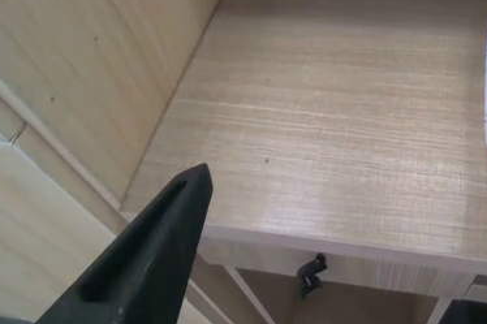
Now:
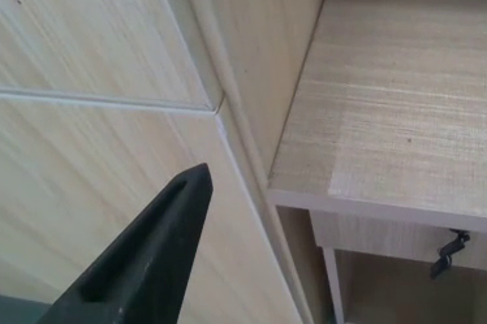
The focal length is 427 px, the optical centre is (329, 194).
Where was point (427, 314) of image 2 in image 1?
[367, 323]
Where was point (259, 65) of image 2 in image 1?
[83, 92]
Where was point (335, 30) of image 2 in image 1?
[216, 47]
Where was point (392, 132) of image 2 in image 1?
[251, 152]
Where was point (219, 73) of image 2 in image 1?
[10, 105]
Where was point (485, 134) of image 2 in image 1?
[343, 153]
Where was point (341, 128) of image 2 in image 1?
[202, 148]
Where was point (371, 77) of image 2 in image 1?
[243, 95]
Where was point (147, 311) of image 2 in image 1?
on the gripper
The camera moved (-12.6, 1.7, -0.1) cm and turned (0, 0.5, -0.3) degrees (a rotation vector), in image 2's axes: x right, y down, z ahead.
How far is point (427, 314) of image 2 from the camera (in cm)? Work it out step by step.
Match in image 1: (367, 323)
Lens distortion: small
With the camera's turn undone = (367, 323) rotated by (0, -0.5, 0.3) degrees = (363, 323)
Parallax in x = 363 - 427 = -64 px
Pixels from centre = 363 - 329 = 34 px
Depth = (focal length * move right - pixels from centre * move ahead) / parallax = (427 * (-12.6) - 34 * (-0.1)) / (-64) = (-5380.2 - (-3.4)) / (-64) = -5376.8 / (-64) = 84.0 cm
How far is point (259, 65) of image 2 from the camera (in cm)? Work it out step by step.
Match in image 1: (83, 92)
Lens distortion: small
With the camera's turn undone = (83, 92) rotated by (0, -0.5, 0.3) degrees = (79, 90)
Parallax in x = 79 - 259 = -180 px
Pixels from centre = 79 - 329 = -250 px
Depth = (focal length * move right - pixels from centre * move ahead) / parallax = (427 * (-12.6) - (-250) * (-0.1)) / (-180) = (-5380.2 - 25) / (-180) = -5405.2 / (-180) = 30.0 cm
